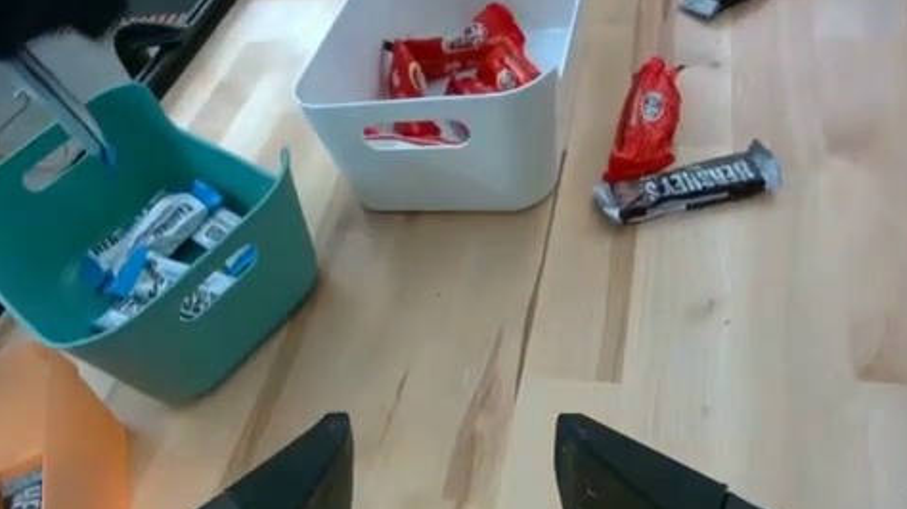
Which side, left or right, should the arm veer to avoid clipping the red candy at (643, 155)? Answer: left
Which half of the photo, left or right, would you crop off to get rid of the teal bin at (25, 232)? Answer: left
If this photo were rotated 180 degrees, would the teal bin at (25, 232) end up left of centre? Answer: no
